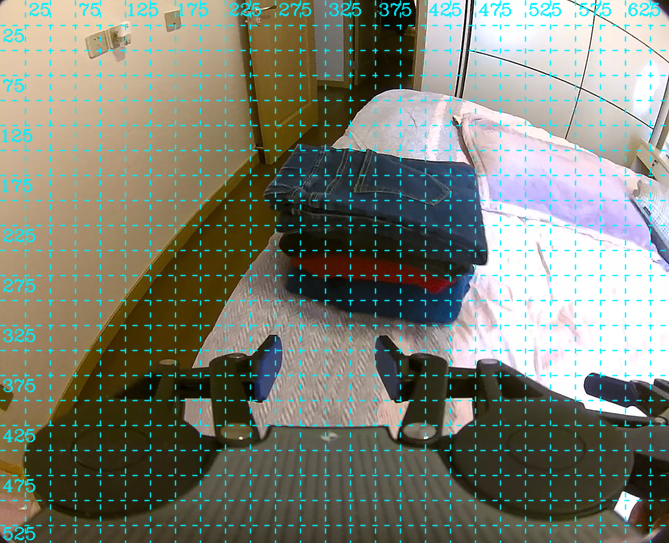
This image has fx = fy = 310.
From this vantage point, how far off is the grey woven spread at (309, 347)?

about 472 mm

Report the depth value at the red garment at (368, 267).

about 471 mm

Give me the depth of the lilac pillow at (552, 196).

about 662 mm

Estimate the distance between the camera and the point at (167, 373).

about 84 mm

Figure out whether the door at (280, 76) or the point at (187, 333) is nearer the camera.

the point at (187, 333)

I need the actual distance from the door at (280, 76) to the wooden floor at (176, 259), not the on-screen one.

about 1266 mm

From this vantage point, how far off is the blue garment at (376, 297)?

about 494 mm

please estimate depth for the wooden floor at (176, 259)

about 1402 mm

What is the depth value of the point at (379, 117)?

about 966 mm

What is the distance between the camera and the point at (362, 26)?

about 2690 mm

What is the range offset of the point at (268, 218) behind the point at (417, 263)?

about 1143 mm

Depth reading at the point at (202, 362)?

about 456 mm

